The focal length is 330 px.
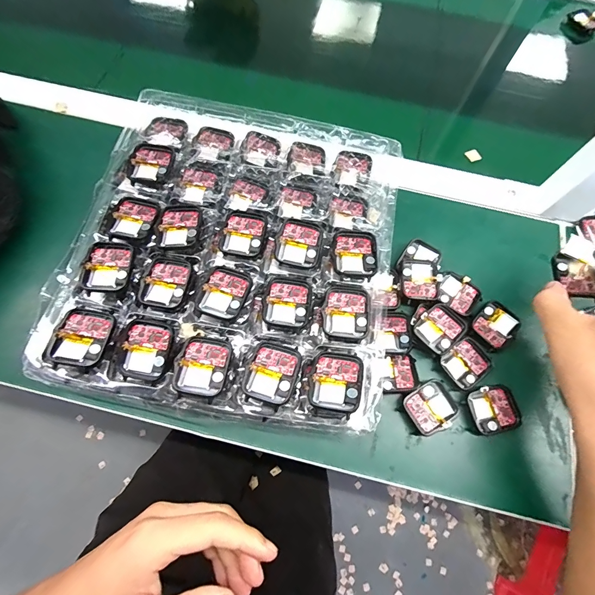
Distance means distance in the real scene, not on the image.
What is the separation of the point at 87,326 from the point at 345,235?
21.7 centimetres

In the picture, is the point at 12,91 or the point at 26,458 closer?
the point at 12,91

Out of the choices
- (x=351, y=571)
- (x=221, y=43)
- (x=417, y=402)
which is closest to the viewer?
(x=417, y=402)

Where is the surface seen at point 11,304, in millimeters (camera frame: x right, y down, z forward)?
(-281, 7, 322)

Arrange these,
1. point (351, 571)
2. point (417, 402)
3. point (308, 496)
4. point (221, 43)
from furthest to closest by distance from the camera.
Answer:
1. point (221, 43)
2. point (351, 571)
3. point (308, 496)
4. point (417, 402)

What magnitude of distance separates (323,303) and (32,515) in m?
1.049

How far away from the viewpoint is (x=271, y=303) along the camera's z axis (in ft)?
0.872

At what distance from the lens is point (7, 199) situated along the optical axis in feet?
1.020

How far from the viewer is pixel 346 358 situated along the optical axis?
9.80 inches

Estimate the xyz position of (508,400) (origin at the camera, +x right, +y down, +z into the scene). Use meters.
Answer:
(0.187, 0.091, 0.291)

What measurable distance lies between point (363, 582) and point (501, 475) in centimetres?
79.5

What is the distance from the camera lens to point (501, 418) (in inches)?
11.29

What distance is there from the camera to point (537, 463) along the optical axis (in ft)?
0.937

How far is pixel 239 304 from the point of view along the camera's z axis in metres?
0.258

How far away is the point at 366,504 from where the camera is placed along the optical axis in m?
0.888

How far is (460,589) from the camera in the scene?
0.849 m

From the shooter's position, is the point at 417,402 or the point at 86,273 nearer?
the point at 86,273

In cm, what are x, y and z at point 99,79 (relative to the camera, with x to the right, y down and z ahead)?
(-24.9, -27.4, 41.2)

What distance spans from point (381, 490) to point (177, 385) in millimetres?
873

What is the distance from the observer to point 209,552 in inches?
10.07

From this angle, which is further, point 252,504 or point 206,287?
point 252,504

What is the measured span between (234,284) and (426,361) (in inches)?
7.62

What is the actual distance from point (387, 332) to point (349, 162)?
17.3 cm
